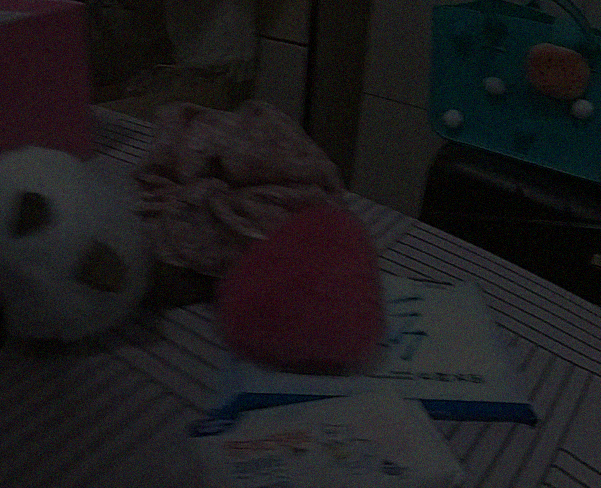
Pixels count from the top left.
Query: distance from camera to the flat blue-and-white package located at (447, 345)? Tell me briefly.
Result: Somewhere near 24.4 cm.
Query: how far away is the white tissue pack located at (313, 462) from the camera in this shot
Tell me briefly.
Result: 17.6 cm, roughly.
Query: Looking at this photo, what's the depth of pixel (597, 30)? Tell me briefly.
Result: I'd estimate 80.3 cm.
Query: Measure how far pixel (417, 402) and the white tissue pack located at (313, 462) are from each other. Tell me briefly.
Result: The distance is about 5.4 cm.
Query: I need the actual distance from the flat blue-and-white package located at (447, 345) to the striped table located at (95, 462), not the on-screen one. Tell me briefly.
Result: My estimate is 14.2 cm.
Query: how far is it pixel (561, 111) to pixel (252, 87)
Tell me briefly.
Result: 75.4 cm or so.
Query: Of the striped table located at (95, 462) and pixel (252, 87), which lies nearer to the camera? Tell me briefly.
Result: The striped table located at (95, 462), by the look of it.
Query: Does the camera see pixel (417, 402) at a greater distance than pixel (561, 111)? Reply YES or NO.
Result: NO
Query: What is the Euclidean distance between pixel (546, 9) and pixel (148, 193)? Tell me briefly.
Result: Around 78.4 cm.
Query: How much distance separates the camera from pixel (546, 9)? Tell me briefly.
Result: Estimated at 83.5 cm.
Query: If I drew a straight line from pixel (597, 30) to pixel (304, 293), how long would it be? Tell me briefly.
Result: About 80.9 cm apart.
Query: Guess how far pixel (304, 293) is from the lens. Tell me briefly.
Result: The camera is 20.8 cm from pixel (304, 293).
